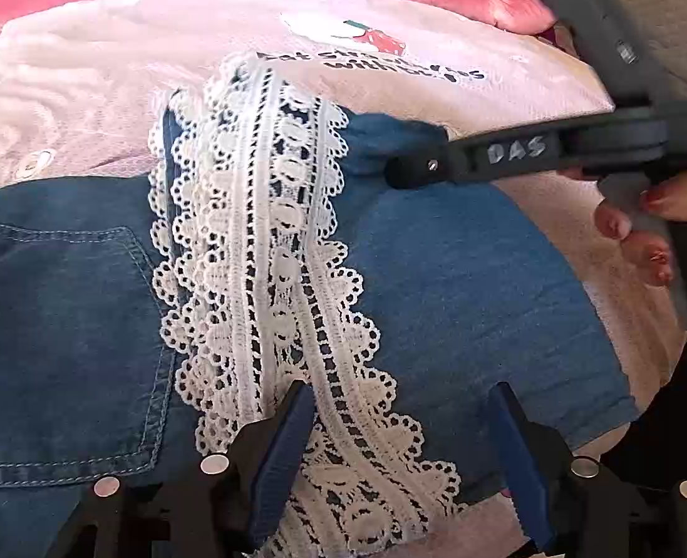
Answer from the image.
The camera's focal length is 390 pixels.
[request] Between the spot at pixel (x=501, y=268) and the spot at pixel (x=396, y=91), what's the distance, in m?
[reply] 0.227 metres
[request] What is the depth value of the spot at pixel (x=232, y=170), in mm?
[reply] 138 millimetres
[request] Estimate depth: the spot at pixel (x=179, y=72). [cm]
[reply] 28.6 centimetres
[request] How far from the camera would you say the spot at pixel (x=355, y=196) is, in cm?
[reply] 16.5 centimetres
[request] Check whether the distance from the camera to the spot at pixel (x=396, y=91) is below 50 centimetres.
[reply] yes
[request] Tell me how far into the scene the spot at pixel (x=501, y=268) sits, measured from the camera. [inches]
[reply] 6.0 inches
